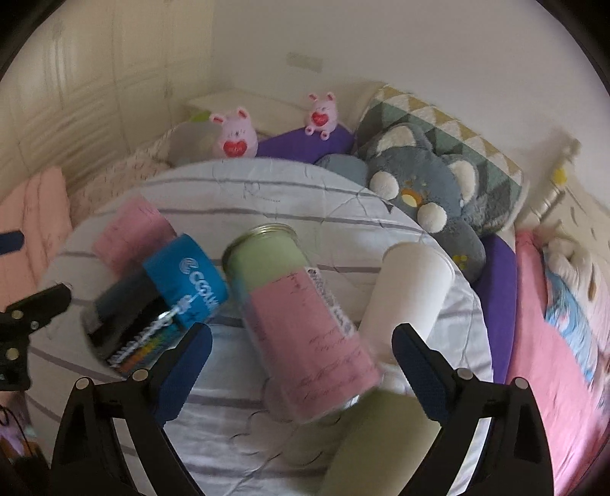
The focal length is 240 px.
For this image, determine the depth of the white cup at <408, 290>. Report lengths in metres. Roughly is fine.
About 0.16 metres
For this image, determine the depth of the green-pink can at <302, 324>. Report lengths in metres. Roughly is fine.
About 0.13 metres
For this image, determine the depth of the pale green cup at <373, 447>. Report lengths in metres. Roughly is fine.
About 0.10 metres
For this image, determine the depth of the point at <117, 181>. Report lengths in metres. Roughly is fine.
About 0.87 metres
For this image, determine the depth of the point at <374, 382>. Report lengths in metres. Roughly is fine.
About 0.12 metres
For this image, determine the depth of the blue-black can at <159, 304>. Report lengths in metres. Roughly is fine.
About 0.13 metres
